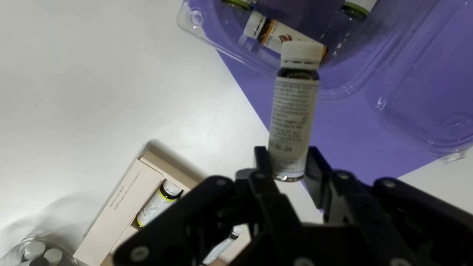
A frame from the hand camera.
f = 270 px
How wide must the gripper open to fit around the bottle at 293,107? 2.3 centimeters
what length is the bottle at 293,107 7.8 centimeters
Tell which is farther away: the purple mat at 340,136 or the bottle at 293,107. The purple mat
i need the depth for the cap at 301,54 14.3 centimeters
